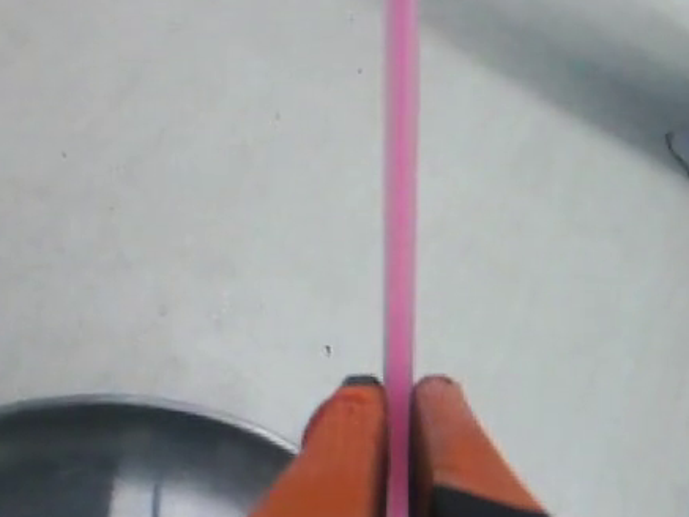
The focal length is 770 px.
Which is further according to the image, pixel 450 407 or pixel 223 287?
pixel 223 287

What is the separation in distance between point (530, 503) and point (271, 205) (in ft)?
0.81

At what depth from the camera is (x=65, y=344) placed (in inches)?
11.33

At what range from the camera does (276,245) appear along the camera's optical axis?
0.31m

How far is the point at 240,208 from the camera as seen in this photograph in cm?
31.6

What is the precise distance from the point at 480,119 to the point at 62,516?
23.2 centimetres

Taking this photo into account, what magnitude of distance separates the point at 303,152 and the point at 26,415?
14.4 centimetres

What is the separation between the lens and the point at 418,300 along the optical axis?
1.039 feet

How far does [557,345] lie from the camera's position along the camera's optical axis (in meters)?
0.33

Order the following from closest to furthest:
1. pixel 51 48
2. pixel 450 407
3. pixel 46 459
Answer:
pixel 450 407
pixel 46 459
pixel 51 48

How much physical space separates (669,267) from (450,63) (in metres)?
0.14

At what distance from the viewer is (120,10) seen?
0.34 m

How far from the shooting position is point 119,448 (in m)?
0.27

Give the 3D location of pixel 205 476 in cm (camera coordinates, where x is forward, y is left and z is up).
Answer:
(27.5, 4.7, -7.5)

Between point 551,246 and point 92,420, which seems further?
point 551,246

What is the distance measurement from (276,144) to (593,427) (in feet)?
0.58

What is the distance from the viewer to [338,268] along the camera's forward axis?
315mm

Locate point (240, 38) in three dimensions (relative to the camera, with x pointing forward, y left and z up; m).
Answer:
(0.343, 0.046, 0.097)

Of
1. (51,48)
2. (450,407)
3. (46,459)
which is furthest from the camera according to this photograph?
(51,48)

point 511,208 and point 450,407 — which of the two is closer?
point 450,407

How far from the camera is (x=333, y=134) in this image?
33.6 centimetres

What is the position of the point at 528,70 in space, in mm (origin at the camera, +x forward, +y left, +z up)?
(373, -90, 92)
